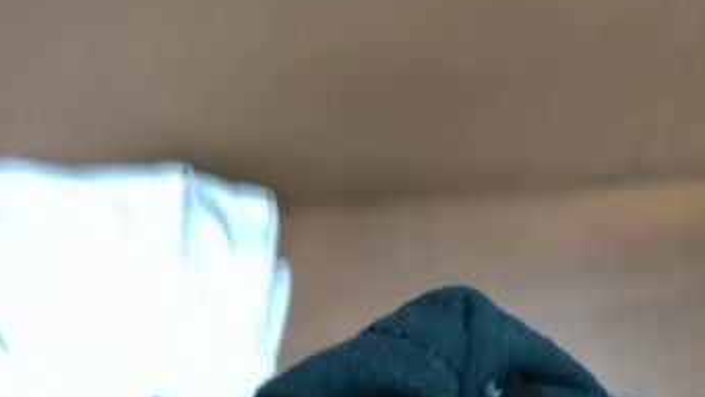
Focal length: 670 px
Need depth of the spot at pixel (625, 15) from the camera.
~55.6 centimetres.
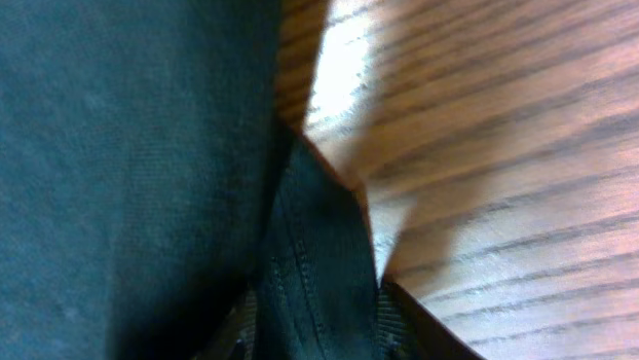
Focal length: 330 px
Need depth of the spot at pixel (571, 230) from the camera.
~7.8 centimetres.
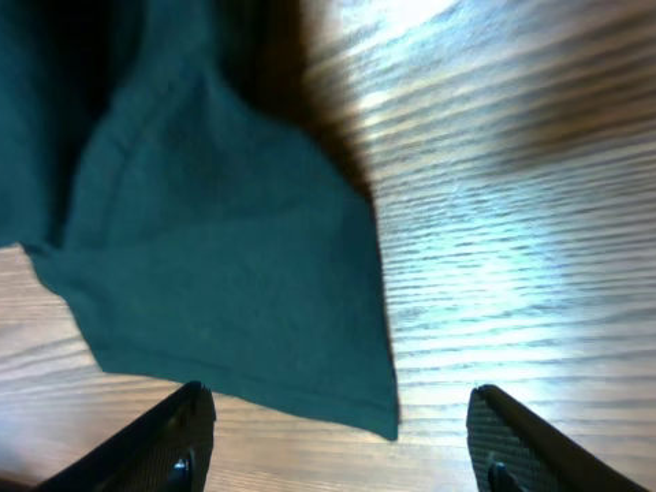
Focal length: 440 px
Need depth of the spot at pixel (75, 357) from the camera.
~26.4 centimetres.
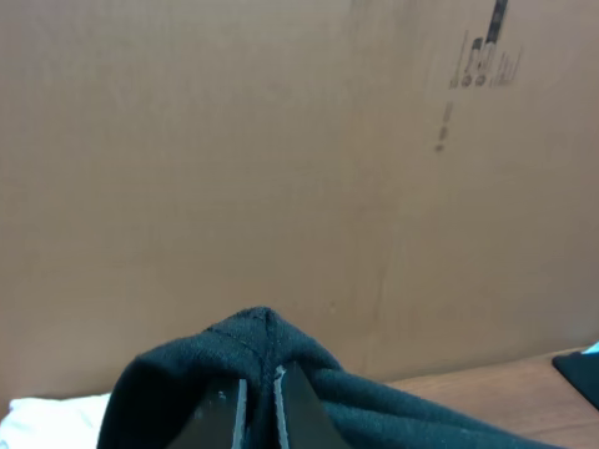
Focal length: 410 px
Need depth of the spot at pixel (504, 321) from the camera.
~93.9 centimetres.
